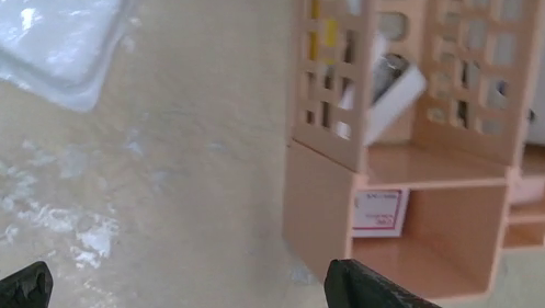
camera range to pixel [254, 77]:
27.6 centimeters
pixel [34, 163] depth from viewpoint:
24.8 centimeters
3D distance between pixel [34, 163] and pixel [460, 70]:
23.7 centimeters
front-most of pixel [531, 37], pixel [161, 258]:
pixel [531, 37]
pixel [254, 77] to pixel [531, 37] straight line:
13.5 centimeters
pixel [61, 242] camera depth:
26.1 centimeters
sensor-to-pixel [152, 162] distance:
26.8 centimeters
